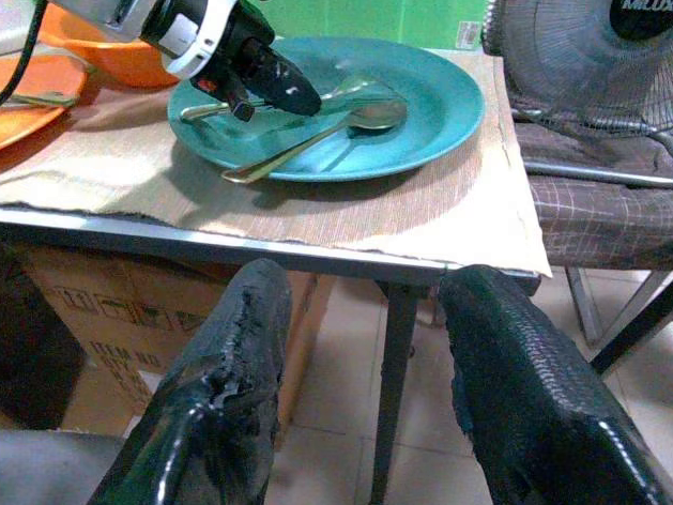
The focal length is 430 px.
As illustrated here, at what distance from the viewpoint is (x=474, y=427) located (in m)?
0.080

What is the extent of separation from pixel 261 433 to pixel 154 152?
31.4cm

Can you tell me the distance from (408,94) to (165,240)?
23.1cm

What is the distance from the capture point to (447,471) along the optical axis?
2.645ft

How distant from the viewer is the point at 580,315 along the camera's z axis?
97.3 cm

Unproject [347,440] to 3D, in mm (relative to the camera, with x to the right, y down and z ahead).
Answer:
(20, 362, 834)

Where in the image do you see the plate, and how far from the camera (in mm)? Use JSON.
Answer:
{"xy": [428, 109], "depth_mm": 346}

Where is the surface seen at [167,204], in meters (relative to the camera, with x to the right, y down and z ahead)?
(-0.114, -0.032, 0.290)

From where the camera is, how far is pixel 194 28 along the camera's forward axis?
0.244 m

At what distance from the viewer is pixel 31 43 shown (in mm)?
279

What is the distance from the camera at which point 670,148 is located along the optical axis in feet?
2.568

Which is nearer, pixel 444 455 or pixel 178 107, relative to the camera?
pixel 178 107

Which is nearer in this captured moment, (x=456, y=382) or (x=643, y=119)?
(x=456, y=382)

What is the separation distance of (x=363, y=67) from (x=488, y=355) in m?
0.373

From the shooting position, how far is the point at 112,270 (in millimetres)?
537

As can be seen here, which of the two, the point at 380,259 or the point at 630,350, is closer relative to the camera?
the point at 380,259

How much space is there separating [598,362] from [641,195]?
0.983ft

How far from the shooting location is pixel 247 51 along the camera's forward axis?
269mm
